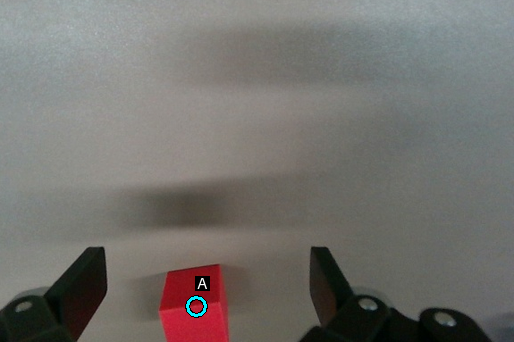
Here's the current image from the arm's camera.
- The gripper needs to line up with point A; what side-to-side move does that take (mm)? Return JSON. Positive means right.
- {"right_mm": -9}
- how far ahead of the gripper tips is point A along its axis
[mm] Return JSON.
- {"value_mm": 22}
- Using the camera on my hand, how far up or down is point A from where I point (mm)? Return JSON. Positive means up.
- {"up_mm": -32}
